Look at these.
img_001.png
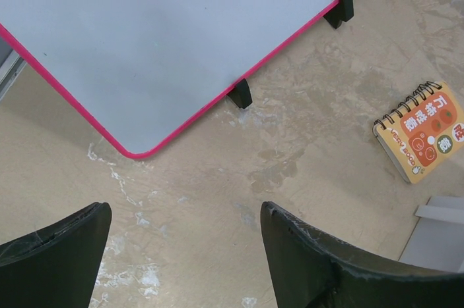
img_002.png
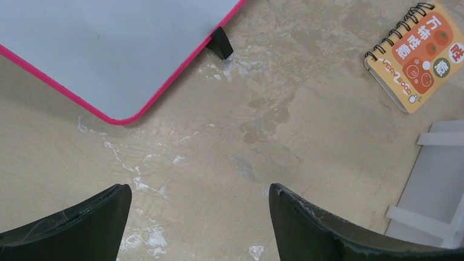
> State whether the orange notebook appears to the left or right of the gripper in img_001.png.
right
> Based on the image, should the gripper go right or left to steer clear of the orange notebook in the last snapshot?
left
